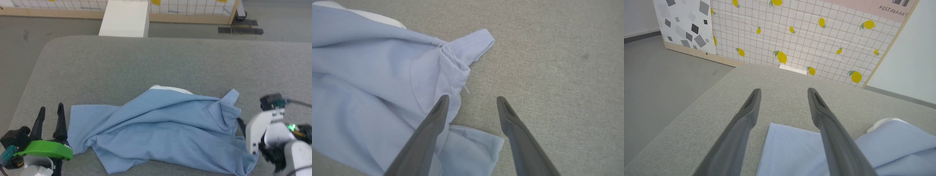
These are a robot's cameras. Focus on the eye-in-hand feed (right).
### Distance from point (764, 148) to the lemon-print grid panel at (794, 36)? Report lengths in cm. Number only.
74.2

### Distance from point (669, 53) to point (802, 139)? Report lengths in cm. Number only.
134.3

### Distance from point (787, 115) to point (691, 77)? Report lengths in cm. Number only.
85.2

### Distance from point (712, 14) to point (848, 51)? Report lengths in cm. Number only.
95.2

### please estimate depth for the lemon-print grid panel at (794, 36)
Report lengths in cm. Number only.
79.4

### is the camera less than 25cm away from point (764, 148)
yes

